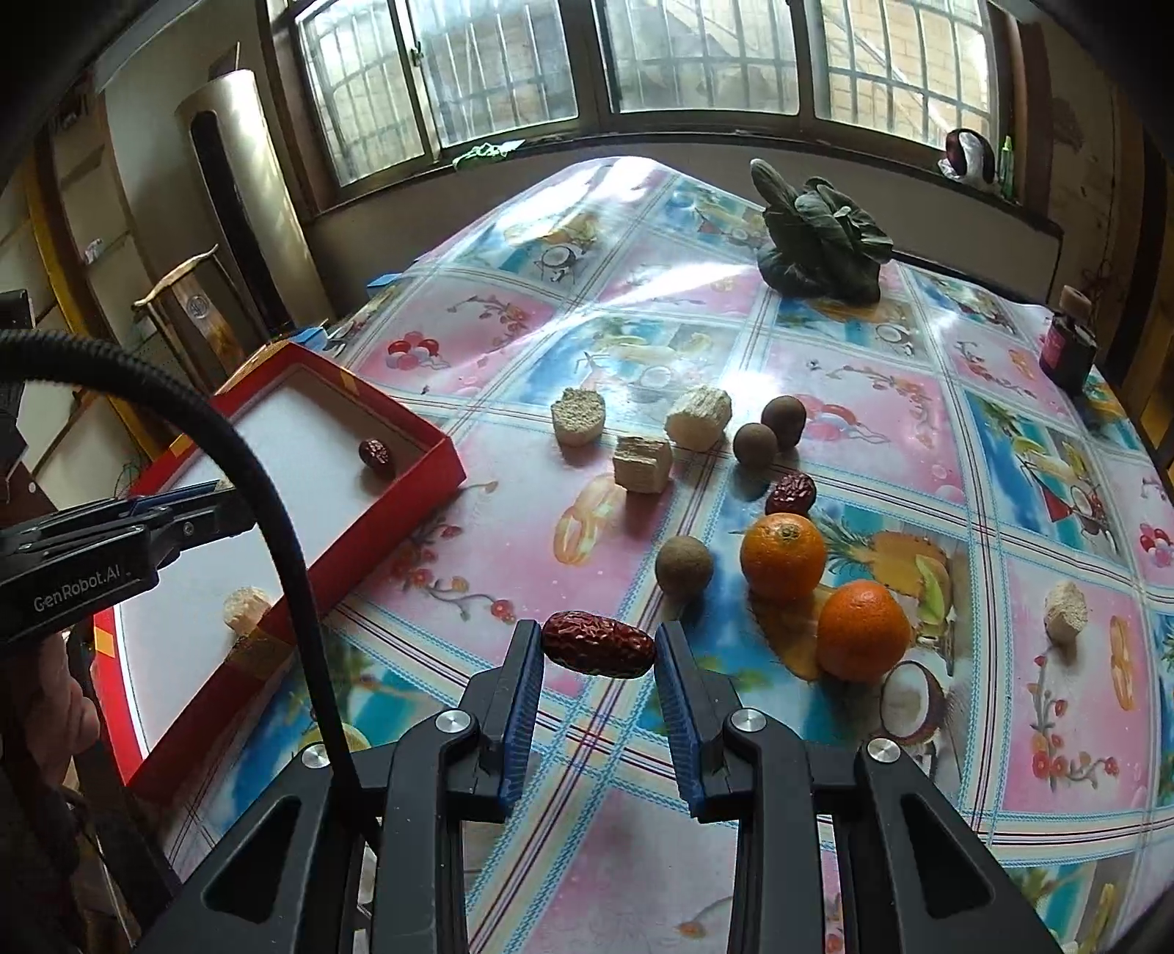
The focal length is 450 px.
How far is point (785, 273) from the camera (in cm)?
32.8
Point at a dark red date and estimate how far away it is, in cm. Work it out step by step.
Pixel: (580, 641)
Edges: (589, 674), (605, 617)
Size in the image = √((605 − 589)² + (674 − 617)²) = 59 px
Physical size ≈ 1.6 cm
Distance = focal length × physical size / size in the image = 450 × 1.6 / 59 = 12.2 cm
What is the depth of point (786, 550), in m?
0.15
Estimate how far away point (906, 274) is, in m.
0.37
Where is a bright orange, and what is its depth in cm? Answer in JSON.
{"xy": [862, 634], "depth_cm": 12.2}
